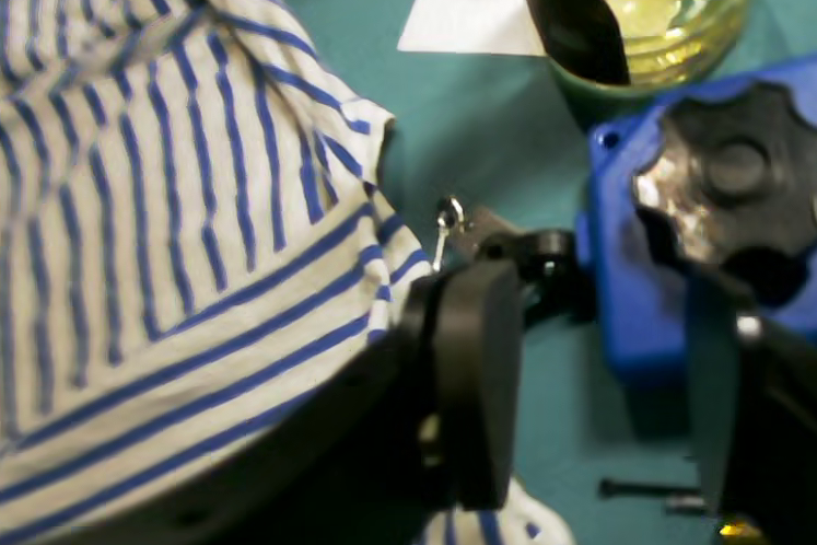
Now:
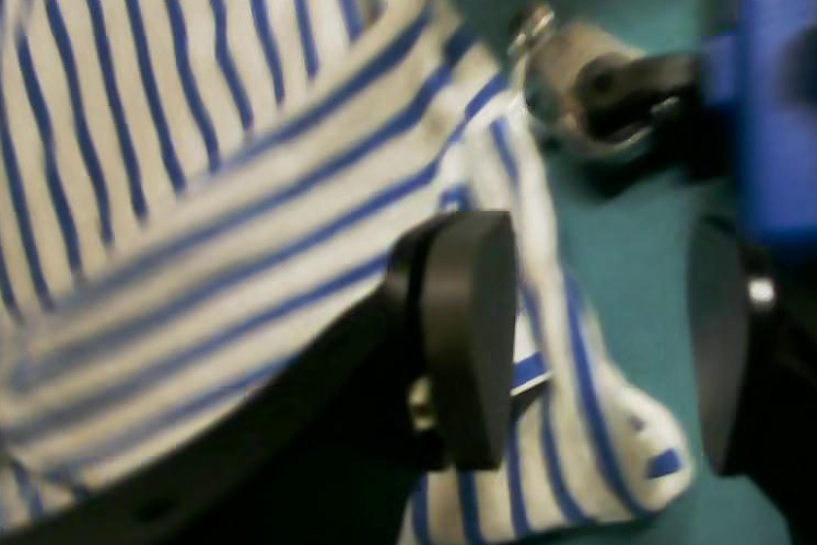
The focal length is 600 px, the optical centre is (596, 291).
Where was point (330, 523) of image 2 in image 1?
on the gripper
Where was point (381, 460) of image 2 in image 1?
on the gripper
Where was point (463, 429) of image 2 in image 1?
on the gripper
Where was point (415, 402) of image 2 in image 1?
on the gripper
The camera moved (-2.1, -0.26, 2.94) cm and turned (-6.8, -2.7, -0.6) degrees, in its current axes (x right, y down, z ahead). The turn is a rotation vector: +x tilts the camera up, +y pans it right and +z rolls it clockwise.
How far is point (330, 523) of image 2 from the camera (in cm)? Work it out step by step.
Same point in image 1: it moves with the camera, so can't triangulate
Depth by eye ≈ 7.1 cm
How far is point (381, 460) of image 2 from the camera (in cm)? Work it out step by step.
Same point in image 1: it moves with the camera, so can't triangulate
Depth by eye ≈ 8.1 cm
